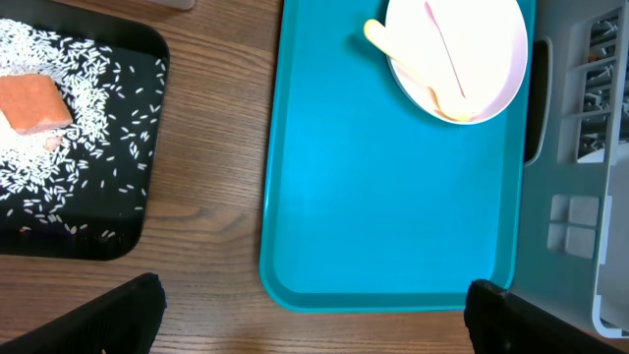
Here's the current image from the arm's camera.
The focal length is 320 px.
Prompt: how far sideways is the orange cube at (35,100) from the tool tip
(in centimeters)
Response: 21.3 to the left

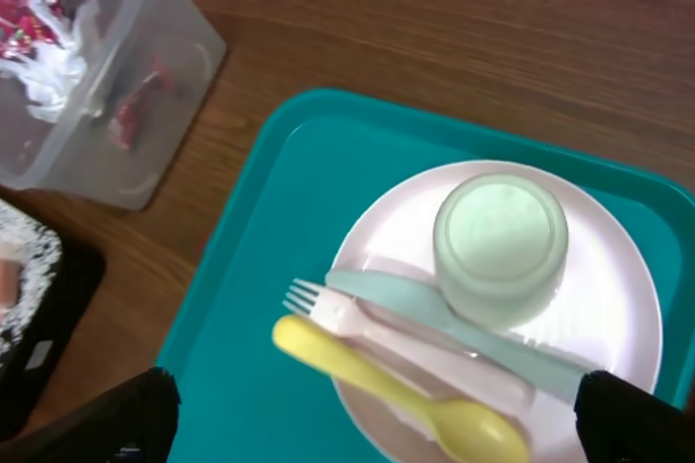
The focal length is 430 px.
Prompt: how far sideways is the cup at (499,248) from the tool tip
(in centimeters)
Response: 5.4 to the right

